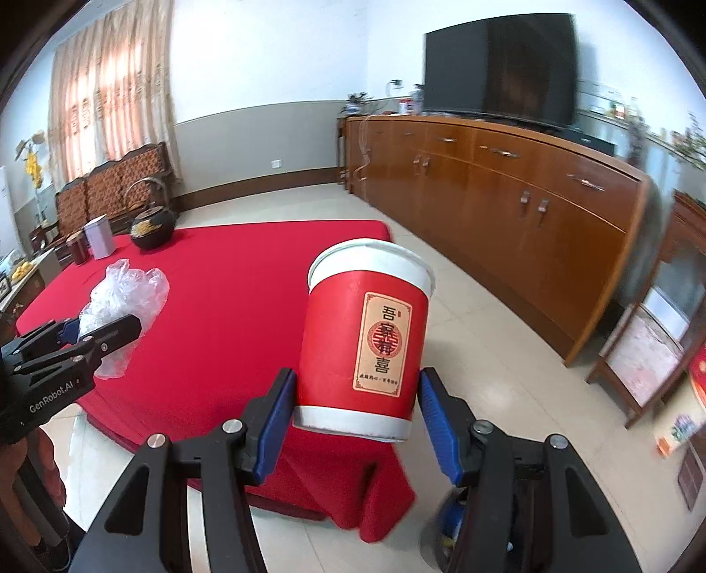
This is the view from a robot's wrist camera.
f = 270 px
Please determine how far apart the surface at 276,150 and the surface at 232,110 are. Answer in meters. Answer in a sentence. A string stretched from the surface at 276,150 to the surface at 232,110 would measure 0.673 meters.
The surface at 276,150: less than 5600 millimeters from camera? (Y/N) Y
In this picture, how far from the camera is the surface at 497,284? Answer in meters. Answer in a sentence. From the lens, the surface at 497,284 is about 1.111 meters away.
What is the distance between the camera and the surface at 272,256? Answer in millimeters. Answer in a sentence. In this image, the depth of the surface at 272,256 is roughly 489 millimeters.
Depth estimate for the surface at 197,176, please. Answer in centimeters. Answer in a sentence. The surface at 197,176 appears at a camera distance of 223.5 centimeters.
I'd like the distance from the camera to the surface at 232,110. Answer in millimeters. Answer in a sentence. Along the camera's viewing axis, the surface at 232,110 is 1965 millimeters out.
